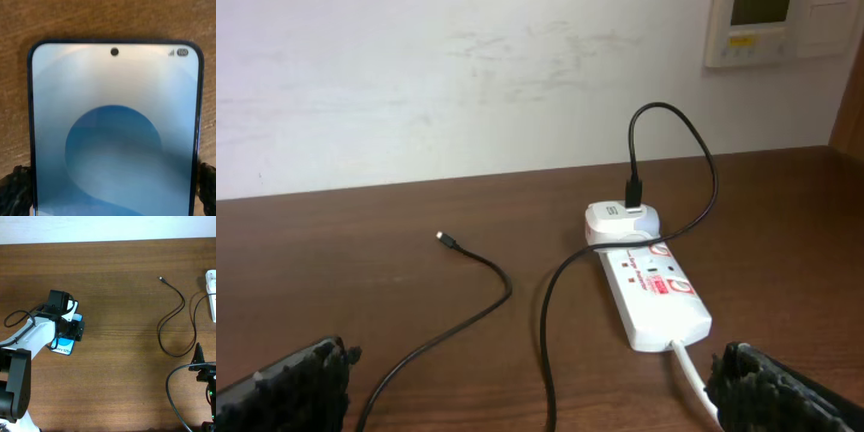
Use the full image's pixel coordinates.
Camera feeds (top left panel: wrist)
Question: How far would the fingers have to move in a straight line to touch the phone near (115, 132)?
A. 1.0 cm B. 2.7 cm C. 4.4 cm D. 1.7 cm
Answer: B. 2.7 cm

